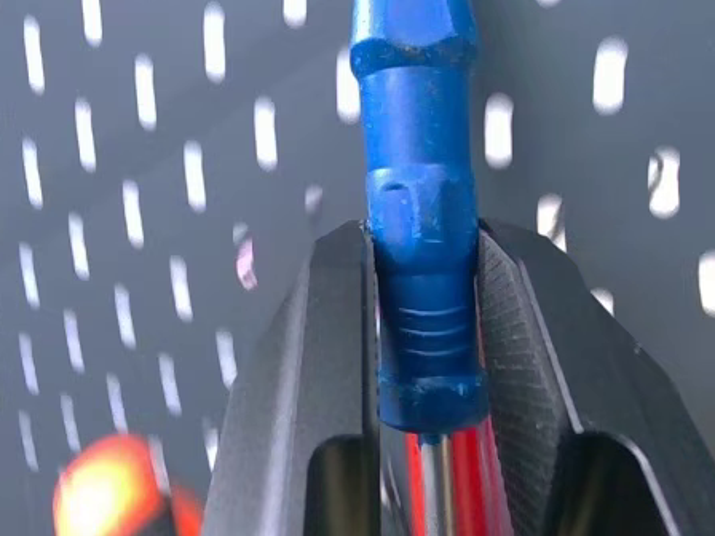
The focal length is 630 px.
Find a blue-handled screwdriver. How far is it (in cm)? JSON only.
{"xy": [415, 114], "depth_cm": 9.3}
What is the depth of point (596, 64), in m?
0.115
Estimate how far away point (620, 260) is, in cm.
12.4
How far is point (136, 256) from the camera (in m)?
0.167
